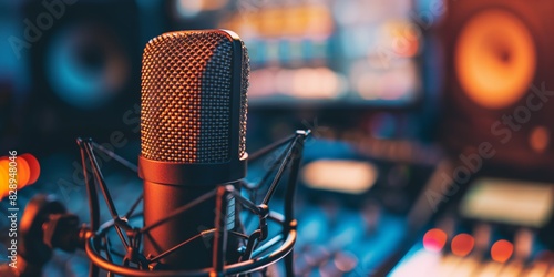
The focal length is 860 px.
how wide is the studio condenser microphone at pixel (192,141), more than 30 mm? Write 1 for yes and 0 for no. 1
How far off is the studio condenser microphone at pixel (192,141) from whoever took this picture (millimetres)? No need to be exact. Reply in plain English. That's 434 mm.
